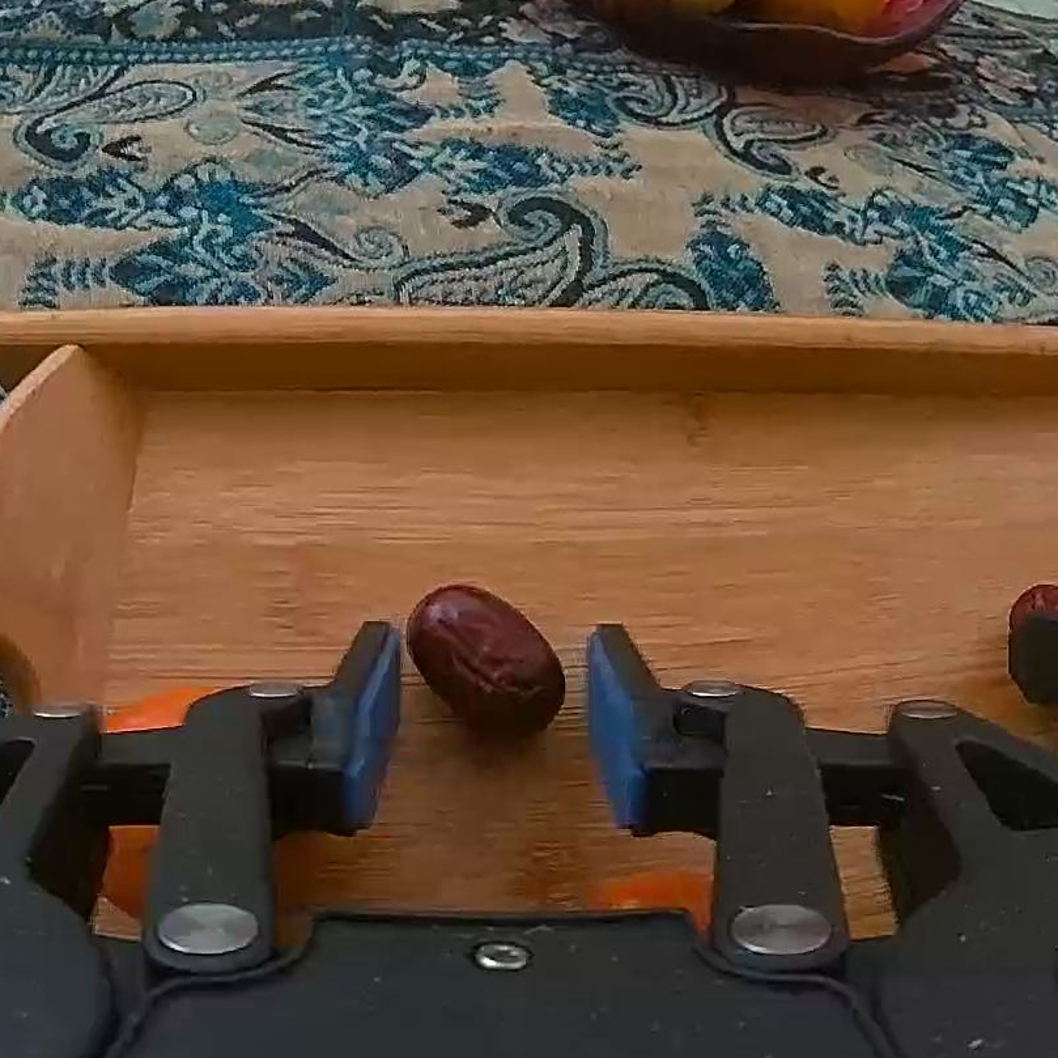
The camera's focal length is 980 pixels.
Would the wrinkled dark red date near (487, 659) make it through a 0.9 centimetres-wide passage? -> no
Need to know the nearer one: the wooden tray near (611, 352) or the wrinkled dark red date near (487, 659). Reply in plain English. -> Of the wooden tray near (611, 352) and the wrinkled dark red date near (487, 659), nearest the camera position is the wrinkled dark red date.
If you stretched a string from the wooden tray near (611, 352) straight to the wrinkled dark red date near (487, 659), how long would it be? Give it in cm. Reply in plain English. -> Measured point to point, the wooden tray near (611, 352) and the wrinkled dark red date near (487, 659) are 8.8 centimetres apart.
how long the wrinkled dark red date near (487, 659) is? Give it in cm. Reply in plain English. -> Measured end to end, the wrinkled dark red date near (487, 659) is approximately 3.2 centimetres.
